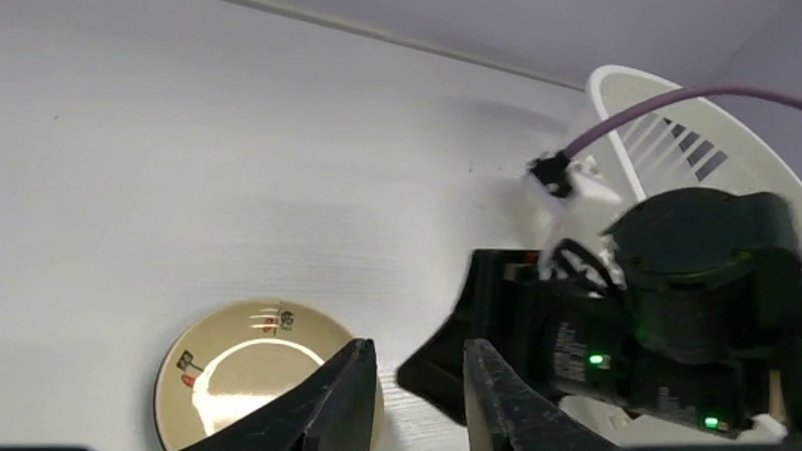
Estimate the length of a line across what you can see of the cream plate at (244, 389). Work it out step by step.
Actual size ≈ 12.8 cm
Edges: (155, 406), (319, 311)
Size in pixels = sqrt((319 - 155)^2 + (406 - 311)^2) = 190 px
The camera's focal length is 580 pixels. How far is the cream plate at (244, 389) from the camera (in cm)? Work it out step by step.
Depth = focal length * actual size / size in pixels = 580 * 12.8 / 190 = 39.1 cm
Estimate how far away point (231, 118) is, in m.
0.522
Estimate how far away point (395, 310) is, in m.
0.496
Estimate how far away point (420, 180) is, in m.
0.597
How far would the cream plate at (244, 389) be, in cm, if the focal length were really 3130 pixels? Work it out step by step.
Depth = focal length * actual size / size in pixels = 3130 * 12.8 / 190 = 210.9 cm
